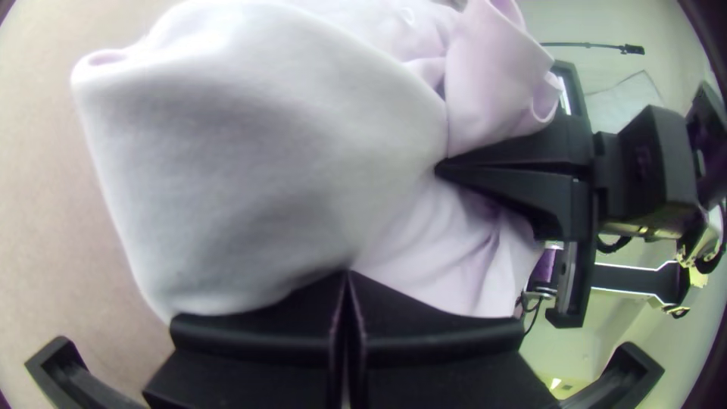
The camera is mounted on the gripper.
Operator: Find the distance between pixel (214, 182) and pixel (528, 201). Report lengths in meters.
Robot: Roughly 0.130 meters.
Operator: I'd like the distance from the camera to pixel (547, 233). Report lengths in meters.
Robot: Roughly 0.112 meters.
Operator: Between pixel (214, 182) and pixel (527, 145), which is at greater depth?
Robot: Pixel (527, 145).
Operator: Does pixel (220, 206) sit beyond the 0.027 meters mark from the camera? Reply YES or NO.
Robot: YES.
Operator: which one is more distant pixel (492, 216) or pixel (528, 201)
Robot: Pixel (492, 216).
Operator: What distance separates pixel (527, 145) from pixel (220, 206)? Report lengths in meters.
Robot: Roughly 0.137 meters.
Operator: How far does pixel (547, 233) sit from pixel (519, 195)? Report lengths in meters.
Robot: Roughly 0.033 meters.
